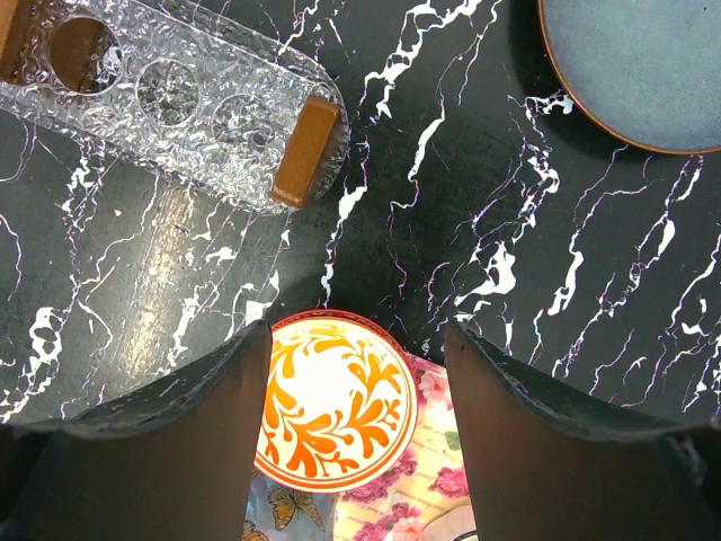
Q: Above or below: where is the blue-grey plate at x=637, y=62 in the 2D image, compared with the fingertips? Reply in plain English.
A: In the 2D image, the blue-grey plate at x=637, y=62 is above the fingertips.
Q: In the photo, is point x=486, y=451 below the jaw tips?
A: Yes.
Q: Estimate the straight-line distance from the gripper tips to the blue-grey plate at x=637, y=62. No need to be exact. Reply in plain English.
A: The fingertips are 30 cm from the blue-grey plate.
